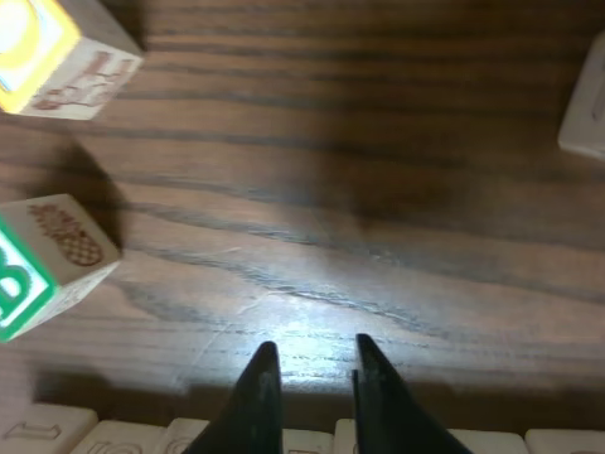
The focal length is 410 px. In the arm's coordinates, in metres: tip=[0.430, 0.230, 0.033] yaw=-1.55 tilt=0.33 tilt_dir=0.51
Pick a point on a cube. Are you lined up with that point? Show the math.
Cube: pixel (33, 256)
Where the gripper would land: (324, 316)
Error right in the picture ≈ -0.077 m
Error up in the picture ≈ 0.023 m
Picture right, in the arm's axes = (cos(yaw), sin(yaw)) = (cos(-1.55), sin(-1.55)) = (0.021, -1.000)
Picture up, in the arm's axes = (-sin(yaw), cos(yaw)) = (1.000, 0.021)
Move = error right × picture right + error up × picture up = -0.077 × (0.021, -1.000) + 0.023 × (1.000, 0.021) = (0.021, 0.077) m
New position = tip + move = (0.430, 0.230) + (0.021, 0.077) = (0.451, 0.307) m
Length of the move = √(0.021² + 0.077²) = 0.080 m
Lined up (within 0.02 m)? 0.080 ≥ 0.02, so no
